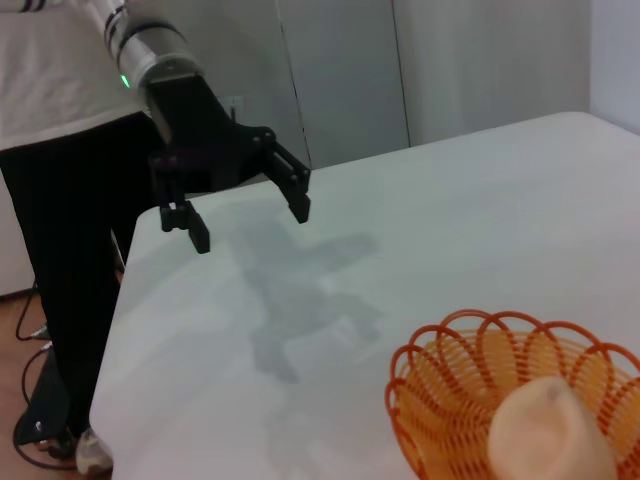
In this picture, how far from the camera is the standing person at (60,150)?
106 cm
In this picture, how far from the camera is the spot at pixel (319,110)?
197 cm
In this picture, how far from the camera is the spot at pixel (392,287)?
55 cm
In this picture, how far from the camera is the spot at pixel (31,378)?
184 cm
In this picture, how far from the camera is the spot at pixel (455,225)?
62 cm
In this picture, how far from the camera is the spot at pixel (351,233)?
65 cm
